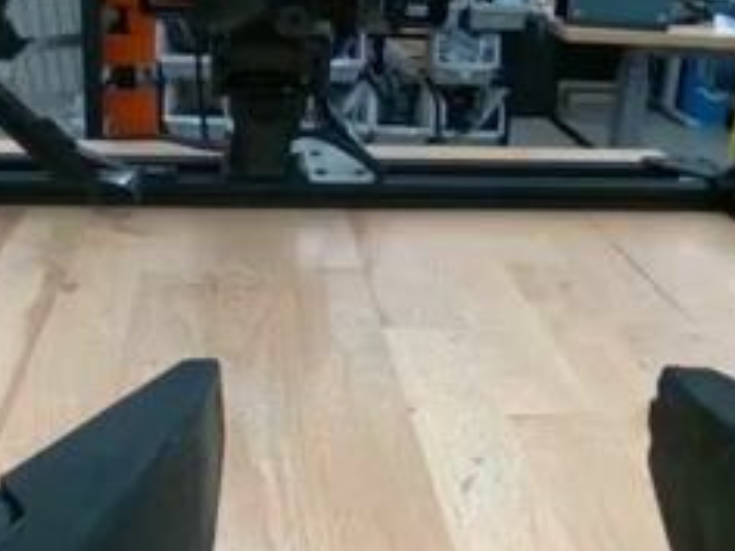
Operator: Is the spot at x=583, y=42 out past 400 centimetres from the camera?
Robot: no
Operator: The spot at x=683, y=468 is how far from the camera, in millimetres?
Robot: about 98 millimetres
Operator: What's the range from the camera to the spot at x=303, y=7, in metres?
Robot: about 0.57 metres
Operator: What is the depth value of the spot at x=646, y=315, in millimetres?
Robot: about 607 millimetres
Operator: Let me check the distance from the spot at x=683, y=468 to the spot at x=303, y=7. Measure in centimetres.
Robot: about 51 centimetres
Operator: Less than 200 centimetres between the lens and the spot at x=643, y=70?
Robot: no
